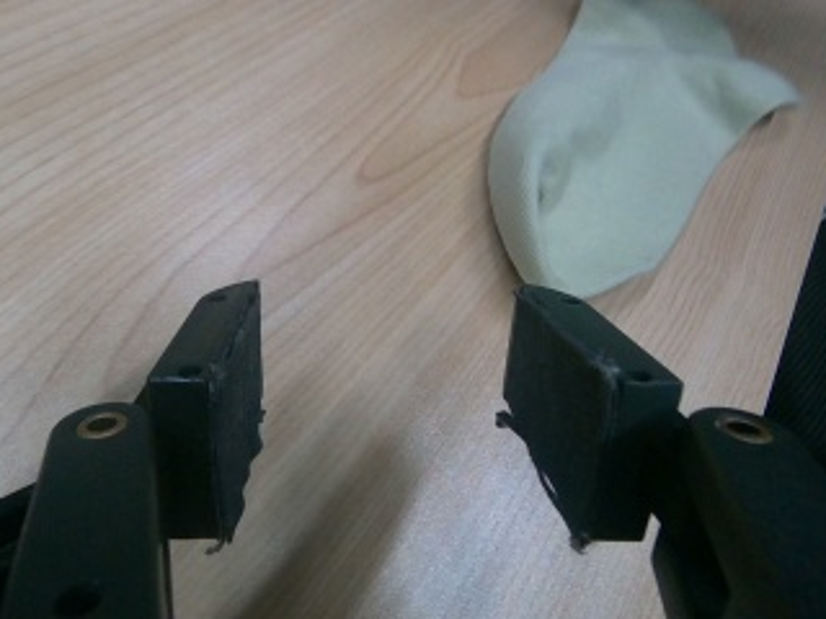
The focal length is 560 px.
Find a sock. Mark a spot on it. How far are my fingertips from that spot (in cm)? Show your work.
Where the fingertips would meet: pixel (386, 342), depth ~ 11.2 cm
Sock: pixel (618, 132), depth ~ 19.6 cm
Forward = object depth - fingertip depth = 19.6 - 11.2 = 8.4 cm
Right of the fingertips ~ 9.0 cm
Down from the fingertips ~ -6.9 cm
Distance = sqrt(forward**2 + right**2 + down**2) = sqrt(8.4**2 + 9.0**2 + (-6.9)**2) = 14.1 cm
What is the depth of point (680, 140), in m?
0.203
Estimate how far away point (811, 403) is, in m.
0.198
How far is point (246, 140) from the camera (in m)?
0.156
